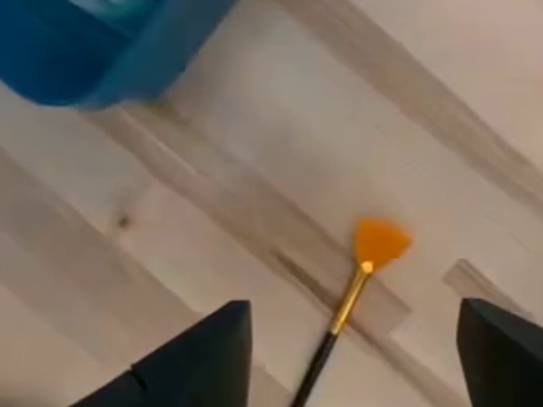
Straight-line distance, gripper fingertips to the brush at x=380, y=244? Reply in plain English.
Around 10.7 cm to the brush at x=380, y=244.
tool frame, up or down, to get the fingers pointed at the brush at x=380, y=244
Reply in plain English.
Go down.
